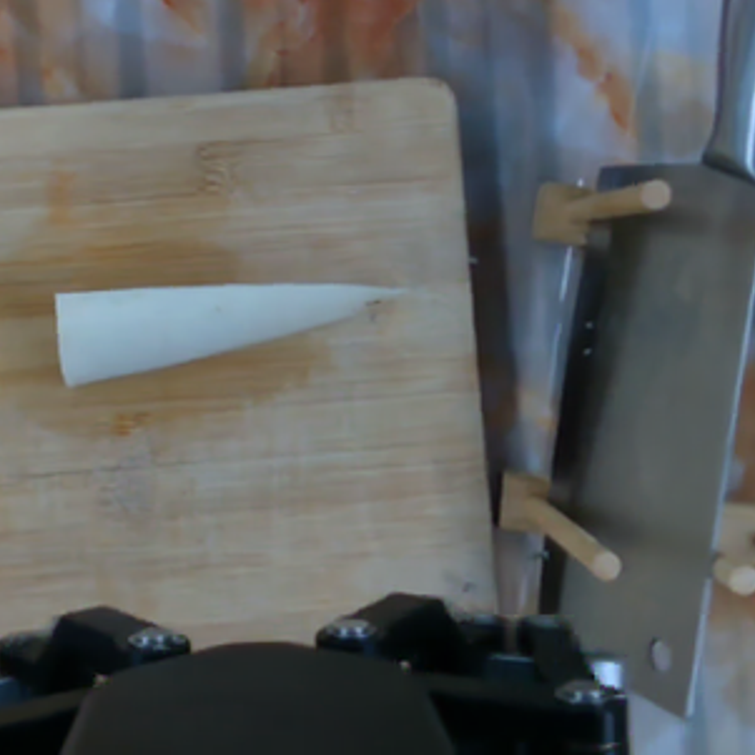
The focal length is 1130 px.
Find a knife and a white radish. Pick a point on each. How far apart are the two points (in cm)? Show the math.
Knife: pixel (658, 349), depth: about 39.2 cm
White radish: pixel (139, 329), depth: about 40.5 cm
Difference across the image: about 18.1 cm
Depth difference = 40.5 - 39.2 = 1.3 cm
Straight-line distance = sqrt(difference across the image^2 + depth difference^2) = sqrt(18.1^2 + 1.3^2) = 18.1 cm
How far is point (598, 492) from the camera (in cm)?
41.1
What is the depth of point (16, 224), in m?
0.428
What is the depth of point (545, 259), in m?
0.447
